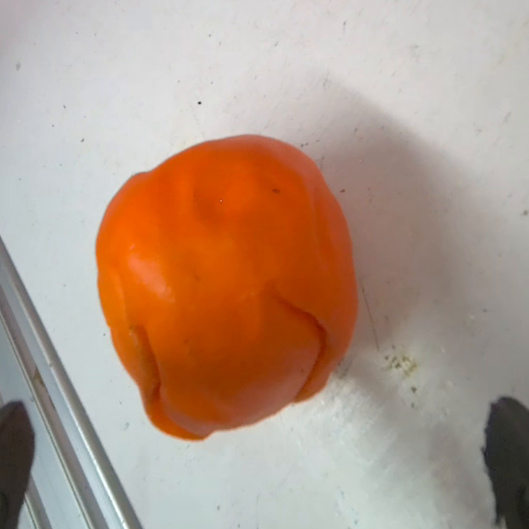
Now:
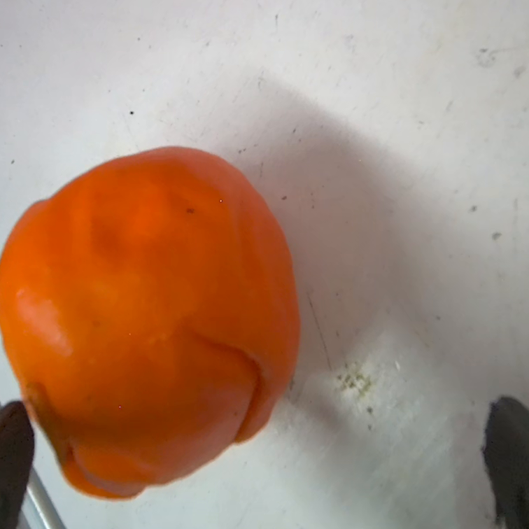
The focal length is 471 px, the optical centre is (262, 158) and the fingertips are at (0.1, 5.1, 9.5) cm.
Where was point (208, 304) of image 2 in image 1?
[289, 272]
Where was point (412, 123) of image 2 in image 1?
[470, 130]
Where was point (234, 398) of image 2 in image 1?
[303, 358]
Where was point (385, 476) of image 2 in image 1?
[425, 449]
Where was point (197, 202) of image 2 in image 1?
[281, 184]
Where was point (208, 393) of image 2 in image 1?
[283, 349]
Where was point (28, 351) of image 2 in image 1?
[135, 297]
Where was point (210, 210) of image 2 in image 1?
[291, 192]
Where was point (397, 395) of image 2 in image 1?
[440, 377]
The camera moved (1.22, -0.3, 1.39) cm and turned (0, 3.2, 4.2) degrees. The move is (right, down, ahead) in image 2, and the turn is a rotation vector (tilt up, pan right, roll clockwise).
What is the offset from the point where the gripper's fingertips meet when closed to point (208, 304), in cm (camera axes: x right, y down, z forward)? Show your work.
Match in image 1: (289, 272)
Lens distortion: small
Without the rotation = (289, 272) rotated by (0, -3.2, -4.2) degrees = (271, 270)
Shift in x = 271 - 208 = 63 px
Pixels from centre = 271 - 262 = 9 px
Depth = (focal length * move right - pixels from centre * move ahead) / shift = (471 * 1.22 - 9 * 1.39) / 63 = (574.62 - 12.51) / 63 = 562.11 / 63 = 8.9 cm
Right of the camera ≈ -1.0 cm
Down from the camera ≈ 2.6 cm
From the fingertips = (right, down, depth) - fingertips = (-1.0, 2.6, 8.9) - (0.1, 5.1, 9.5) = (-1.1, -2.5, -0.6) cm
Between the fingers? no
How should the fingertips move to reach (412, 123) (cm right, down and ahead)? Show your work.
Match in image 1: (470, 130)
Lens distortion: small
Without the rotation = (470, 130) rotated by (0, -3.2, -4.2) degrees = (437, 117)
Shift in x = 437 - 412 = 25 px
Pixels from centre = 437 - 262 = 175 px
Depth = (focal length * move right - pixels from centre * move ahead) / shift = (471 * 1.22 - 175 * 1.39) / 25 = (574.62 - 243.25) / 25 = 331.37 / 25 = 13.3 cm
Right of the camera = (x - centre x) * depth / focal length = (412 - 262) * 13.3 / 471 = 4.2 cm
Down from the camera = (y - centre y) * depth / focal length = (123 - 158) * 13.3 / 471 = -1.0 cm
From the fingertips = (right, down, depth) - fingertips = (4.2, -1.0, 13.3) - (0.1, 5.1, 9.5) = (4.1, -6.1, 3.8) cm
Between the fingers? no
